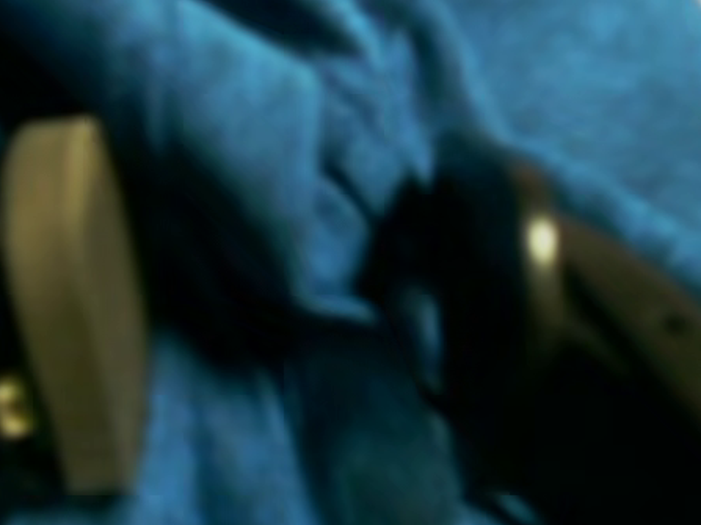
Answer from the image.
- What is the distance between the camera and the spot at (x=168, y=91) (inches)? Leave out the unit.
= 3.8
- Can you tell how much farther the camera is from the spot at (x=577, y=80) than from the spot at (x=624, y=303) (inches)? Leave out the unit.
= 1.8
- Let me know the depth of the spot at (x=433, y=47). I need it in inches. Leave out the unit.
= 4.6
- How far is the spot at (x=198, y=168) from me, looking through this camera (inches)? Leave out the unit.
= 3.9
- What's the z-distance of the spot at (x=530, y=74) from the camera (inches)? Leave out the unit.
= 5.0
- Range to the spot at (x=617, y=149) (inches)? Leave out the unit.
= 5.2
